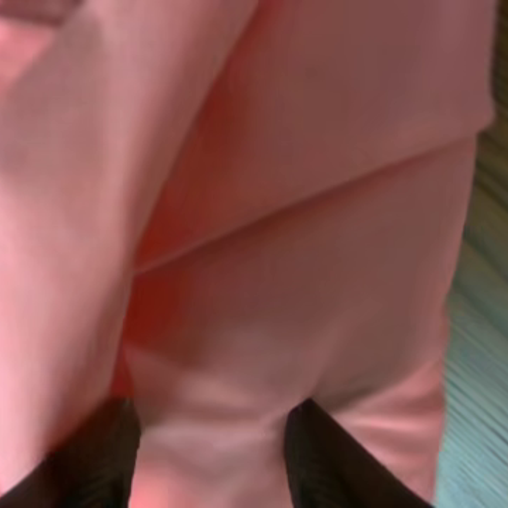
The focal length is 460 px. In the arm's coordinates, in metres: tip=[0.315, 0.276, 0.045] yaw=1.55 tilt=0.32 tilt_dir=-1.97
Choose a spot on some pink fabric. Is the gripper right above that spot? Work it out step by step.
Pink fabric: pixel (186, 199)
Spot straight below the gripper: (244, 346)
Error right in the image ≈ -0.019 m
Error up in the image ≈ 0.037 m
Image right, in the arm's axes = (cos(yaw), sin(yaw)) = (cos(1.55), sin(1.55)) = (0.021, 1.000)
Image up, in the arm's axes = (-sin(yaw), cos(yaw)) = (-1.000, 0.021)
Move = error right × image right + error up × image up = -0.019 × (0.021, 1.000) + 0.037 × (-1.000, 0.021) = (-0.037, -0.018) m
Target = tip + move = (0.315, 0.276) + (-0.037, -0.018) = (0.278, 0.258) m
Distance to move = √((-0.037)² + (-0.018)²) = 0.041 m
Lined up (within 0.02 m)? 0.041 ≥ 0.02, so no
